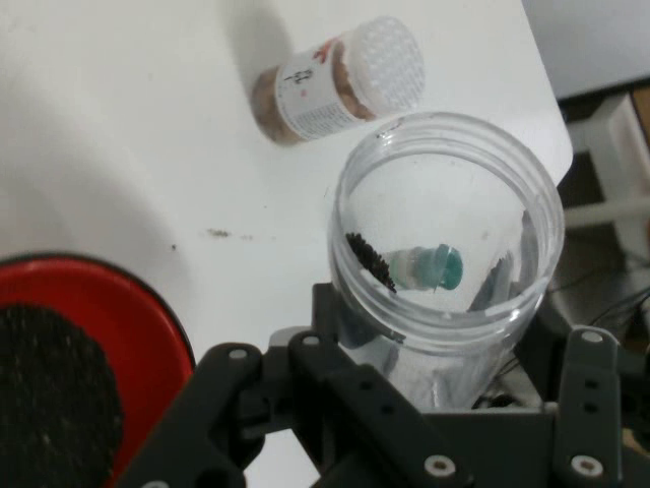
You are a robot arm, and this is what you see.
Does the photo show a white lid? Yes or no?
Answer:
Yes.
